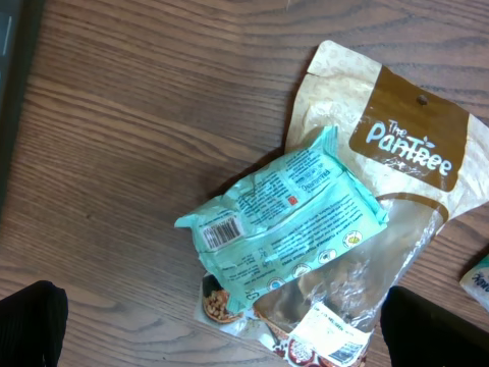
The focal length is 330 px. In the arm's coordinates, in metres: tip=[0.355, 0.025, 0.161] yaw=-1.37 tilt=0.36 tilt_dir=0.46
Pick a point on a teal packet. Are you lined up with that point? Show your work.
Teal packet: at (299, 212)
Going straight down, the gripper lands at: (237, 212)
Gap right in the picture ≈ 0.040 m
Gap up in the picture ≈ 0.003 m
Picture right, in the arm's axes = (cos(yaw), sin(yaw)) = (cos(-1.37), sin(-1.37)) = (0.199, -0.980)
Picture up, in the arm's axes = (-sin(yaw), cos(yaw)) = (0.980, 0.199)
Move = gap right × picture right + gap up × picture up = 0.040 × (0.199, -0.980) + 0.003 × (0.980, 0.199) = (0.011, -0.039) m
Goal = tip + move = (0.355, 0.025) + (0.011, -0.039) = (0.366, -0.014) m
Distance to move = √(0.011² + (-0.039)²) = 0.041 m
Lined up (within 0.02 m)? 0.041 ≥ 0.02, so no
